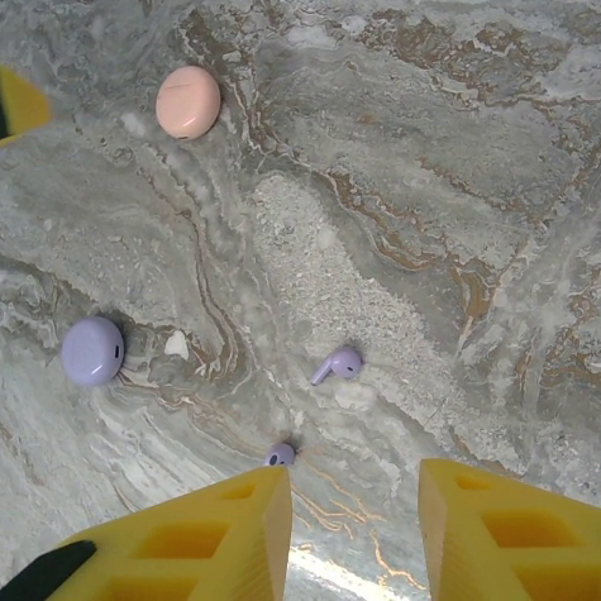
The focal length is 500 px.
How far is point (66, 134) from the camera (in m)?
0.412
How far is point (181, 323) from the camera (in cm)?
33.2
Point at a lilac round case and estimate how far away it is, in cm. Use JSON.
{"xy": [92, 349], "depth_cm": 33.7}
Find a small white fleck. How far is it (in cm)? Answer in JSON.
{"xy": [176, 344], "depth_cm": 33.1}
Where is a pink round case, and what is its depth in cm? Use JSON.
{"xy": [189, 101], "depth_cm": 32.9}
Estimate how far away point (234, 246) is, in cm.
32.1
